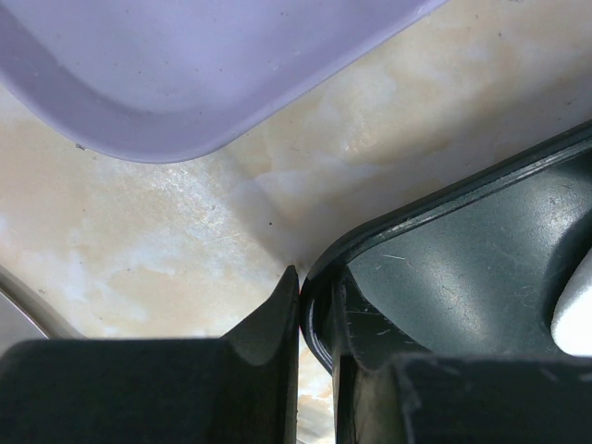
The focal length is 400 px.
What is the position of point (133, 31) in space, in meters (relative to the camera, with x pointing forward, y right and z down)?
(0.105, -0.042, -0.049)

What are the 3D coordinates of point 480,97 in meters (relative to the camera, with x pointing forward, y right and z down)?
(0.119, 0.057, -0.038)

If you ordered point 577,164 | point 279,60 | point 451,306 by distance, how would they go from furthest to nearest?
point 451,306 → point 577,164 → point 279,60

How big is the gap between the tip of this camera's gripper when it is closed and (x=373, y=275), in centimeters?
2.2

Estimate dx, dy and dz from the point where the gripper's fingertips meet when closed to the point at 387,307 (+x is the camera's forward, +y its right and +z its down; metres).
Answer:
(0.014, 0.029, 0.016)

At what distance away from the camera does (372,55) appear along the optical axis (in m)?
0.111

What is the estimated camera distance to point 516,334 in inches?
6.96

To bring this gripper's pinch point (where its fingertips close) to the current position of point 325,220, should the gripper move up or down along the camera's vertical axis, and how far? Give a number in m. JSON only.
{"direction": "up", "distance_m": 0.020}

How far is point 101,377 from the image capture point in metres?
0.033

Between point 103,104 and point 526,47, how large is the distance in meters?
0.122

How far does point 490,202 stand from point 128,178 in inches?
4.82

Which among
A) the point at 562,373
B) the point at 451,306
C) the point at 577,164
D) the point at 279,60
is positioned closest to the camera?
the point at 562,373

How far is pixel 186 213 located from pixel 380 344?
81 mm

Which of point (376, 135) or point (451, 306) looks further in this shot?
point (451, 306)

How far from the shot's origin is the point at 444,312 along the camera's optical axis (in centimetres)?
16.7

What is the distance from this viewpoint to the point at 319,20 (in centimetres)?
10.5

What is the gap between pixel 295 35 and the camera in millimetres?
107

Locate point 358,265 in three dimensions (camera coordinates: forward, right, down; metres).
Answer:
(0.151, 0.024, 0.016)

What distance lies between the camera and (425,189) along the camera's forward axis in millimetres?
136

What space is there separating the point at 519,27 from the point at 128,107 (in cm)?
11.3

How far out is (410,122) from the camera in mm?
122

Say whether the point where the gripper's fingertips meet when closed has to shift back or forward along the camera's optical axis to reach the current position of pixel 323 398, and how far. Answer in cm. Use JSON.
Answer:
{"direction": "forward", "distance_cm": 4.8}

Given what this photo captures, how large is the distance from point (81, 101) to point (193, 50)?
0.115ft

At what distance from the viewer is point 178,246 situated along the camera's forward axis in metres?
0.143

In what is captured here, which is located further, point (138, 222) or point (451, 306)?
point (451, 306)

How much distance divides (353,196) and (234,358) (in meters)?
0.101

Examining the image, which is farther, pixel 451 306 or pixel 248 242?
pixel 451 306
